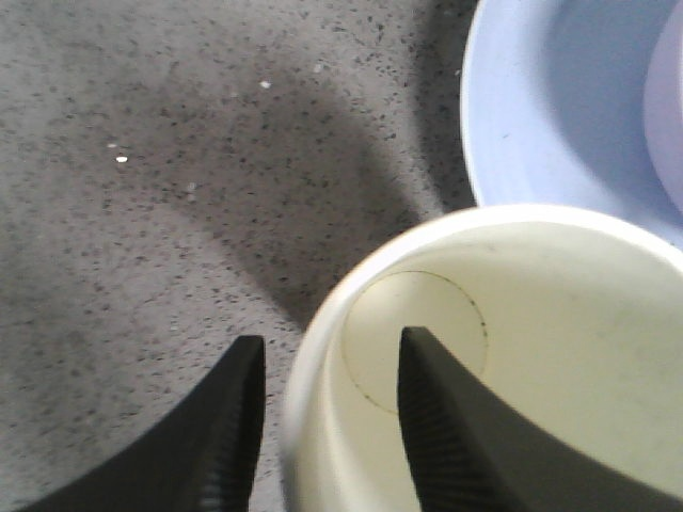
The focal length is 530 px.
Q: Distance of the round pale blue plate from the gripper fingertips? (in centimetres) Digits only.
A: 15.7
